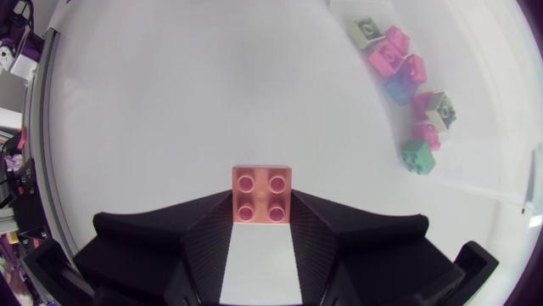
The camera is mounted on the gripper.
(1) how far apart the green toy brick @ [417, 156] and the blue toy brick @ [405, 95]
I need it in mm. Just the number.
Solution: 67
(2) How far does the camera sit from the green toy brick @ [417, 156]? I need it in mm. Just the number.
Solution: 146
